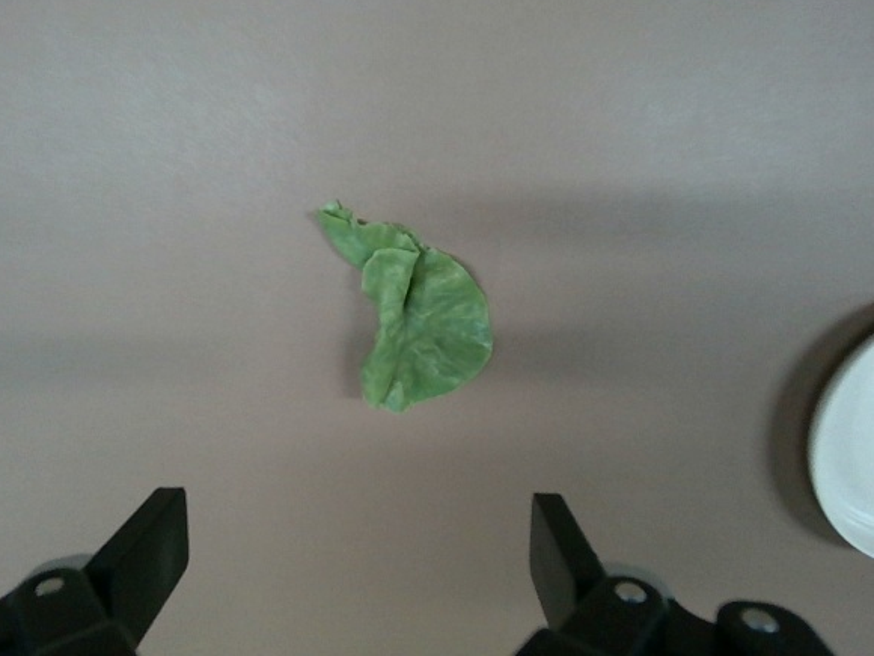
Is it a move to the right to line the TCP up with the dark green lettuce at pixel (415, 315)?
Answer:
Yes
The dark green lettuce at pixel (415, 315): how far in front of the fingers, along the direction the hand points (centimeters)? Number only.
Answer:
21.9
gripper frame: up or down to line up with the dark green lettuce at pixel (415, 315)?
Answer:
up
